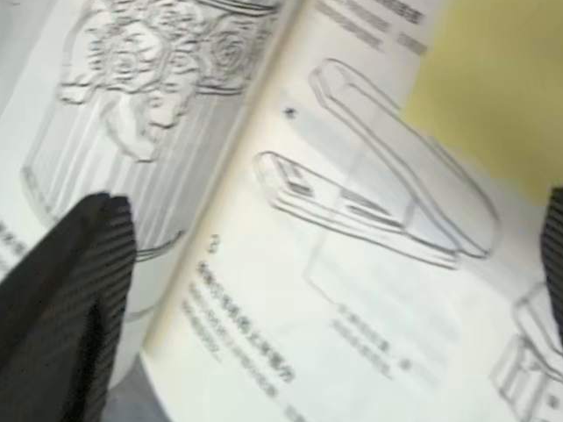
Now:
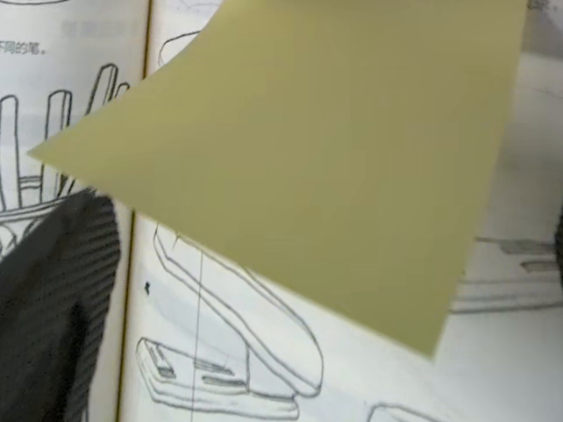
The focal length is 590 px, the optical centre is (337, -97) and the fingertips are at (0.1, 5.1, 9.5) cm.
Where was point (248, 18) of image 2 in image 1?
out of view
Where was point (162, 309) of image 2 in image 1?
[309, 136]
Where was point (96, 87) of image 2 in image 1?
out of view
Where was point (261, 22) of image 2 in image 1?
out of view
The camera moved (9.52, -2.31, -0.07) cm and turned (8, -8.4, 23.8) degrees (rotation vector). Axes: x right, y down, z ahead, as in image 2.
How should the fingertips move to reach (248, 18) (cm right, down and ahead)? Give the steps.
In image 1: out of view, so can't triangulate
Depth by eye ≈ 14.5 cm
Right of the camera ≈ -2.2 cm
Down from the camera ≈ 2.6 cm
Offset = (right, down, depth) - fingertips = (-2.2, 2.6, 14.5) - (0.1, 5.1, 9.5) = (-2.3, -2.5, 5.0) cm
Between the fingers? no
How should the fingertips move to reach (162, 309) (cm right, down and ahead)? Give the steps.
In image 1: (309, 136)
Lens distortion: small
Without the rotation = (309, 136) rotated by (-8, 8.4, -23.8) degrees = (517, 212)
Shift in x = 517 - 162 = 355 px
Pixels from centre = 517 - 337 = 180 px
Depth = (focal length * move right - pixels from centre * move ahead) / shift = (590 * 9.52 - 180 * (-0.07)) / 355 = (5616.8 - (-12.6)) / 355 = 5629.4 / 355 = 15.9 cm
Right of the camera ≈ -4.7 cm
Down from the camera ≈ 10.2 cm
Offset = (right, down, depth) - fingertips = (-4.7, 10.2, 15.9) - (0.1, 5.1, 9.5) = (-4.8, 5.1, 6.4) cm
Between the fingers? no
